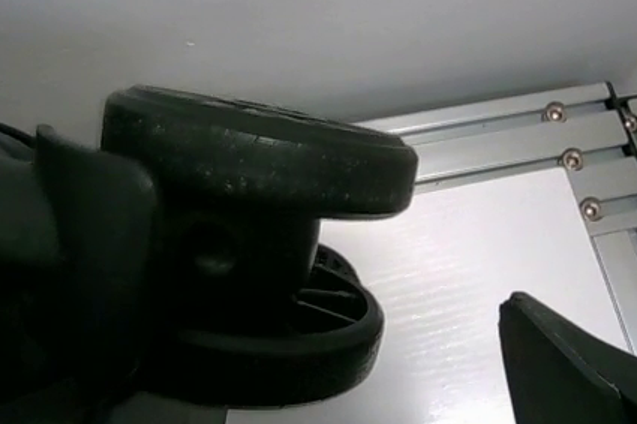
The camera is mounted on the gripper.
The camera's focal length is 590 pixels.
Query: Of the black suitcase wheel at pixel (257, 155) and the aluminium rail at pixel (594, 167), how many sit further left in the photo than the aluminium rail at pixel (594, 167): none or one?
Result: One.
Query: Suppose each object is pasted where the other one was. Is the black suitcase wheel at pixel (257, 155) now to the left or right of the aluminium rail at pixel (594, 167)?
Result: Right.
Query: Which of the aluminium rail at pixel (594, 167) or the black suitcase wheel at pixel (257, 155) would a ball rolled straight from the camera at constant speed hit first, if aimed at each in turn?
Result: The black suitcase wheel.
